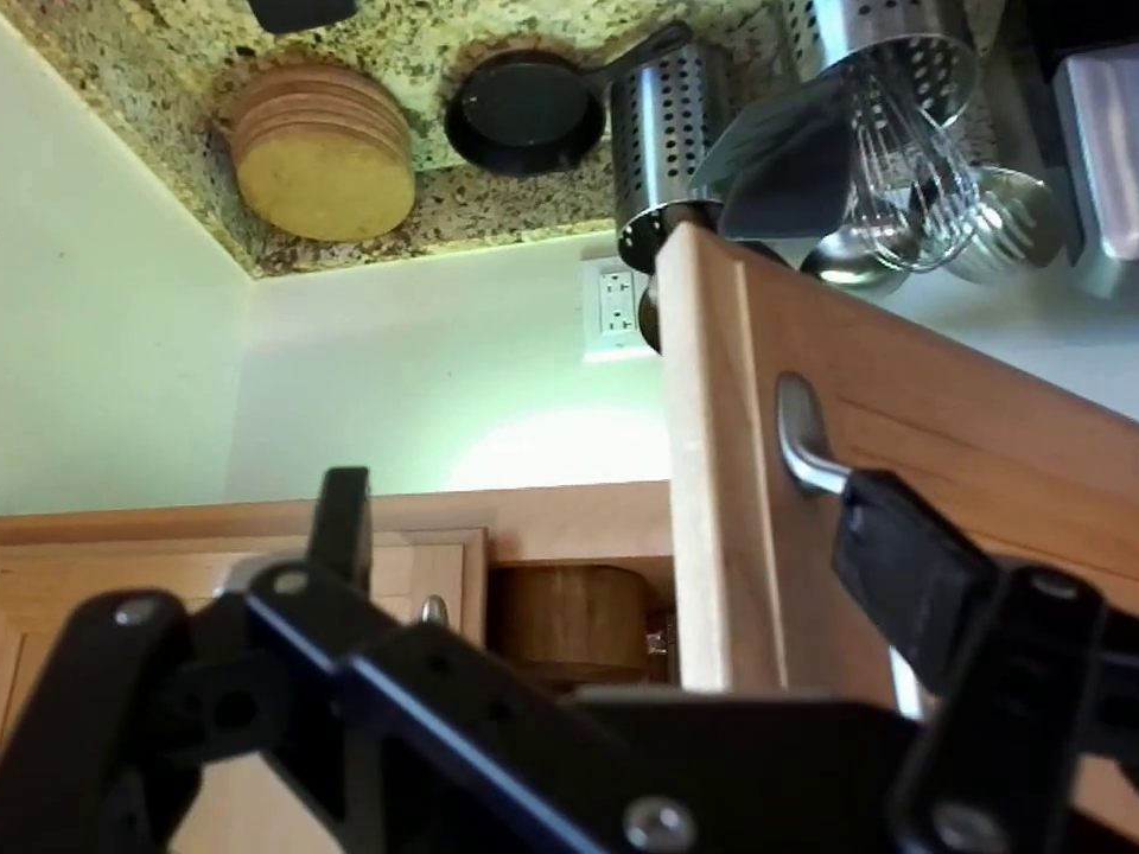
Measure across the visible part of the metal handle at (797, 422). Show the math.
Real size ≈ 2.8 cm
Opposite edges: (778, 379), (829, 493)
Size in the image = √((829 − 778)² + (493 − 379)²) = 125 px
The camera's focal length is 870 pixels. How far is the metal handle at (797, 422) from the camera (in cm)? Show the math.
Depth = focal length × real size / size in the image = 870 × 2.8 / 125 = 19.5 cm
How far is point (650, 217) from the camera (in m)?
0.79
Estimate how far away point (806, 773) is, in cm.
8.5
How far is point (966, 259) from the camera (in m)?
0.68
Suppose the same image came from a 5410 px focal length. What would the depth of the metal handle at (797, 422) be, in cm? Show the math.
Depth = focal length × real size / size in the image = 5410 × 2.8 / 125 = 121.2 cm
